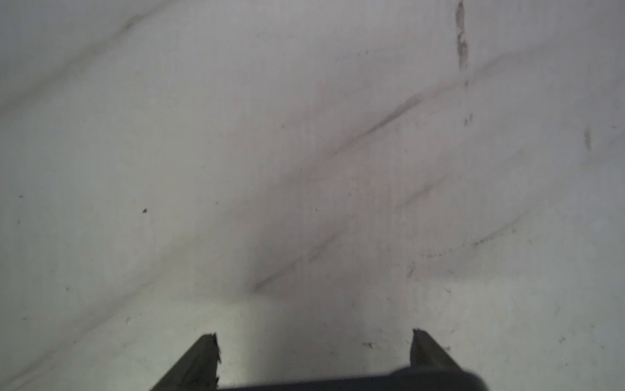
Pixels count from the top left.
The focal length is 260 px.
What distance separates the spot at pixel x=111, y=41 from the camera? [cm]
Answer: 10.9 cm
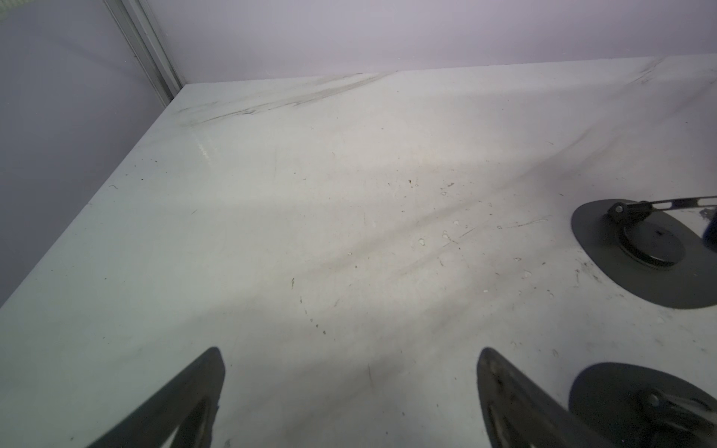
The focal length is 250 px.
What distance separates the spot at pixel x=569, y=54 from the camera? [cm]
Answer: 38.5 cm
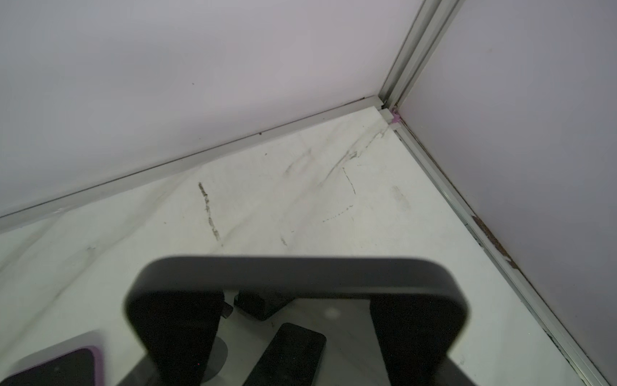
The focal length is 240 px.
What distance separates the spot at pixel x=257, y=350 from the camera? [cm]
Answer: 22.2 cm
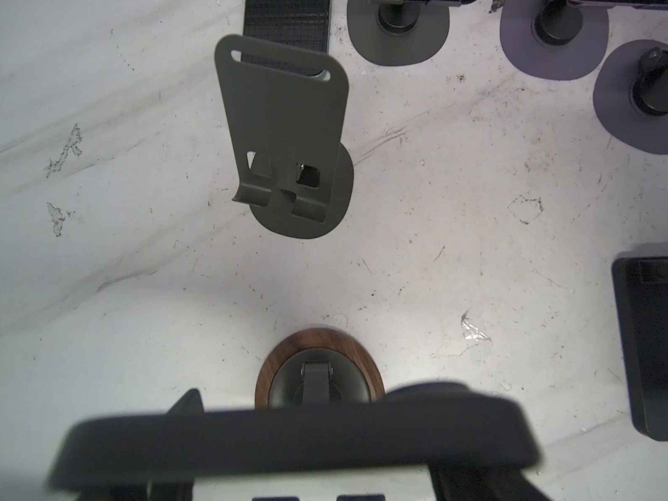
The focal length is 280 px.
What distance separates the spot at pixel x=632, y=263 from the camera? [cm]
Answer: 21.6 cm
